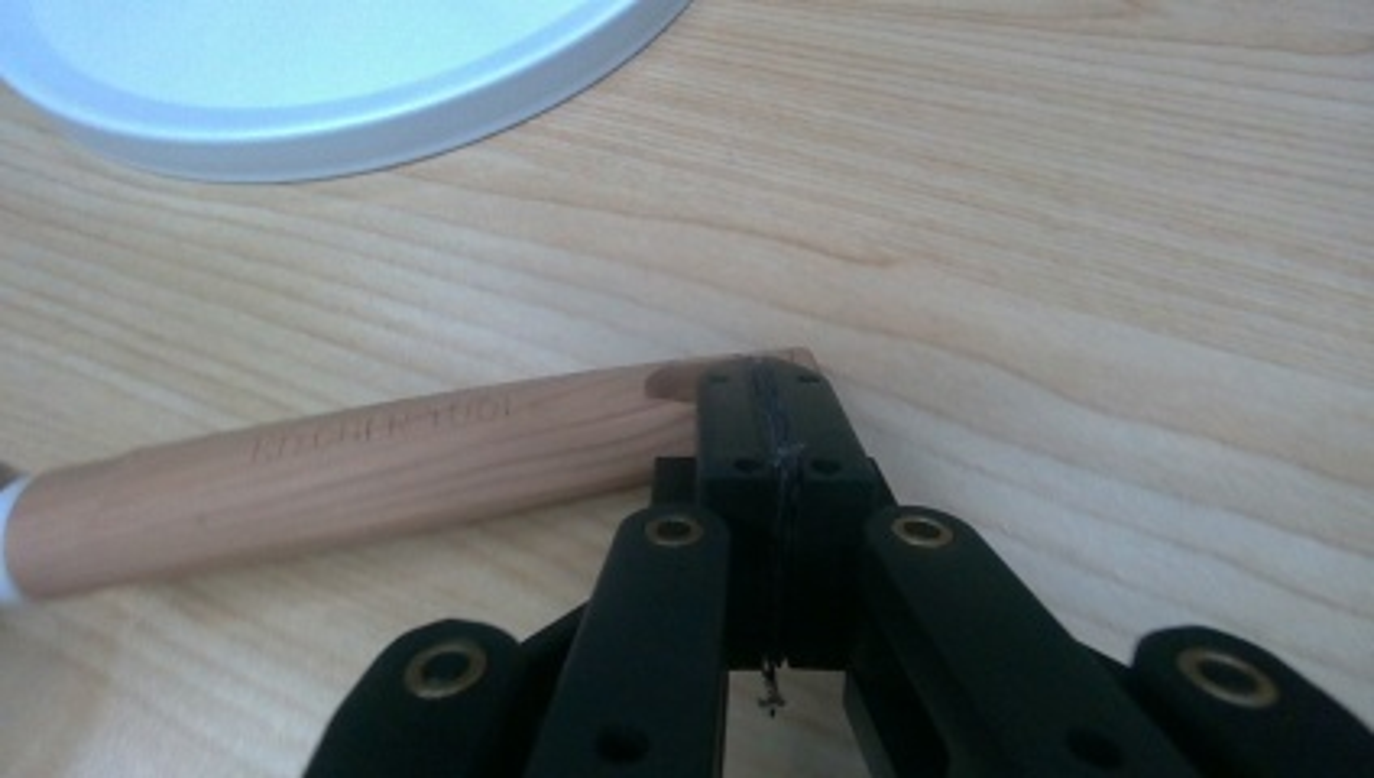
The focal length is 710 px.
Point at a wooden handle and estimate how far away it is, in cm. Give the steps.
Position in the image: (358, 465)
Endpoints: (354, 410), (375, 538)
Size in the image = √((375 − 354)² + (538 − 410)²) = 130 px
Real size ≈ 2.1 cm
Depth = focal length × real size ÷ size in the image = 710 × 2.1 ÷ 130 = 11.5 cm
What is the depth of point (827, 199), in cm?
14.8
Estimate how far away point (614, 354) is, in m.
0.134
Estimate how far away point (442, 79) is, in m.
0.158
